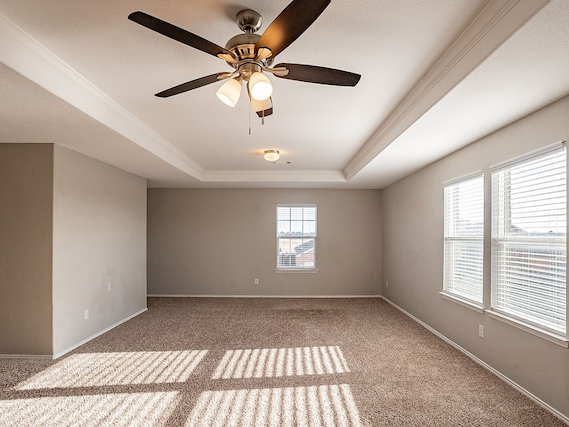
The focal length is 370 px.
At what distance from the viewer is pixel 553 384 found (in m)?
2.62

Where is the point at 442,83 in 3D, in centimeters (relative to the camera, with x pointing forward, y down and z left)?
(250, -87, -106)

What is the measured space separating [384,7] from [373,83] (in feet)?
3.16

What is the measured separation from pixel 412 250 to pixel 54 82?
5.03 metres

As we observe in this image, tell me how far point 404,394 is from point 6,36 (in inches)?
140

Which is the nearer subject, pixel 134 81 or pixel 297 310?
pixel 134 81

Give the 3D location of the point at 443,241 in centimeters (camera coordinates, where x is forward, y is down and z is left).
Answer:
(459, 35, -196)

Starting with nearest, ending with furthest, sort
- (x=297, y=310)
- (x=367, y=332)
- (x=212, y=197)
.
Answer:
(x=367, y=332) < (x=297, y=310) < (x=212, y=197)

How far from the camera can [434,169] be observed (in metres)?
4.87

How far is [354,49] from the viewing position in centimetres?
234

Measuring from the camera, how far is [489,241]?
3.54m

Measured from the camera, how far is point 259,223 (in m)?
7.64

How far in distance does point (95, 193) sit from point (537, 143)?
187 inches

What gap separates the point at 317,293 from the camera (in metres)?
7.59

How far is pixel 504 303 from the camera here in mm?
3316

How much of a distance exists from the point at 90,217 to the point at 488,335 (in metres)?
4.61

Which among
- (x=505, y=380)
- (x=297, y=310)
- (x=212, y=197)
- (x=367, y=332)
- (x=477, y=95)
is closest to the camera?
(x=477, y=95)

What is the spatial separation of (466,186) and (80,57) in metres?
3.76

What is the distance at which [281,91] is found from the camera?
9.91 feet

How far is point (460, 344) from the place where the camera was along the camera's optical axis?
13.2ft

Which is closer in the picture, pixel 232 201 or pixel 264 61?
pixel 264 61

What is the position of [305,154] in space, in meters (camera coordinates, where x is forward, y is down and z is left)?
(5.36, -0.85, -0.30)

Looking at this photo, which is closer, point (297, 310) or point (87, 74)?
point (87, 74)
